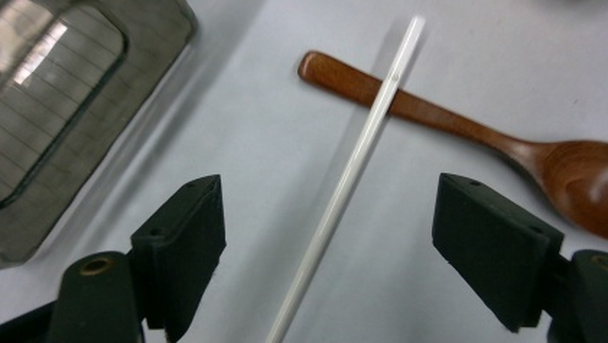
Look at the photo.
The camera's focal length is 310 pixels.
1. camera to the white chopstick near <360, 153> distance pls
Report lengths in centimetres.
15.1 centimetres.
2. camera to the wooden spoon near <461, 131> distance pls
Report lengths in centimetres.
14.2 centimetres.
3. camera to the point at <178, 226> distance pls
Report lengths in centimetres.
6.8 centimetres.
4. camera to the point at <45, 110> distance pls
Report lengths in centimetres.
11.1 centimetres.
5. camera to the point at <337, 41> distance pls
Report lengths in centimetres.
15.9 centimetres.
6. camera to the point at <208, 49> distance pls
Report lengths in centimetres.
16.0 centimetres.
